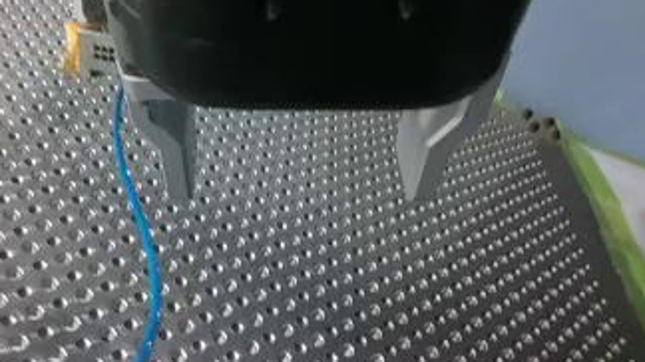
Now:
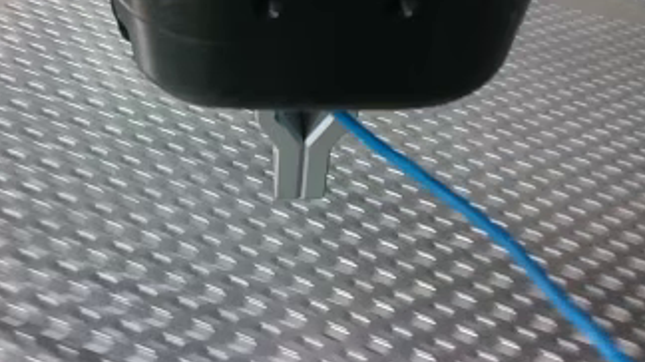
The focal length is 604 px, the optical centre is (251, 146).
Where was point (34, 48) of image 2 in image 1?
out of view
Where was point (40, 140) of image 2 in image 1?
out of view
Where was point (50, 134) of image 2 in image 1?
out of view
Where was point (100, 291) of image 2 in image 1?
out of view
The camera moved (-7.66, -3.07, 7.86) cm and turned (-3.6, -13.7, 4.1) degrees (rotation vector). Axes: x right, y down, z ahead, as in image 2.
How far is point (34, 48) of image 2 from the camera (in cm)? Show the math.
Match in image 1: out of view, so can't triangulate
Estimated depth ≈ 42.3 cm
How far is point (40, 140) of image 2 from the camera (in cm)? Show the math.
Match in image 1: out of view, so can't triangulate
Estimated depth ≈ 35.7 cm
